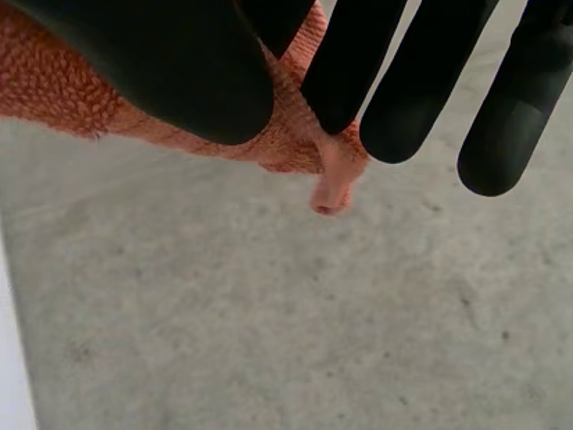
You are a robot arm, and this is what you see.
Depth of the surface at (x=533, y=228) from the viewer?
Estimated at 70.6 cm.
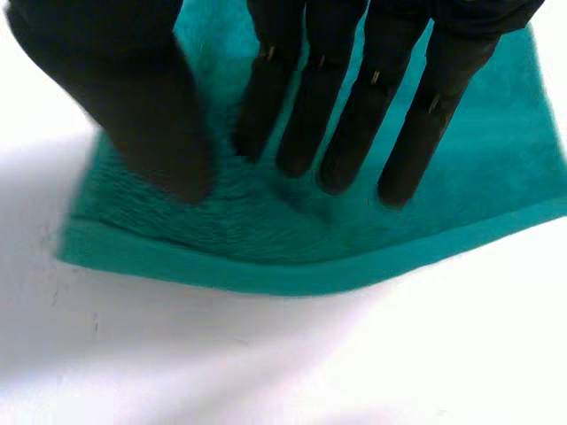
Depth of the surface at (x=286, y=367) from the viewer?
Estimated at 18.1 cm.
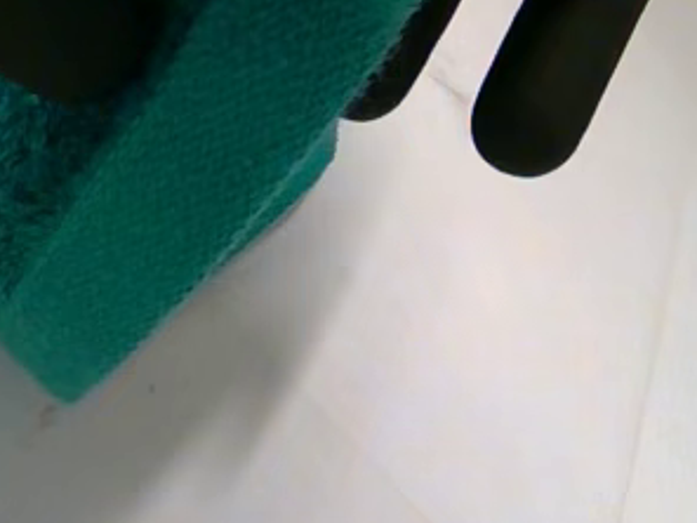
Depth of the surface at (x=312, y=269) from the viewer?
Estimated at 24.4 cm.
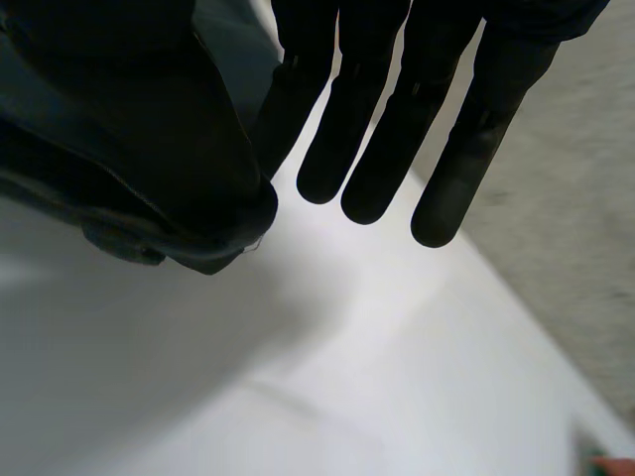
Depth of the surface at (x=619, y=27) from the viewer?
Estimated at 47.9 cm.
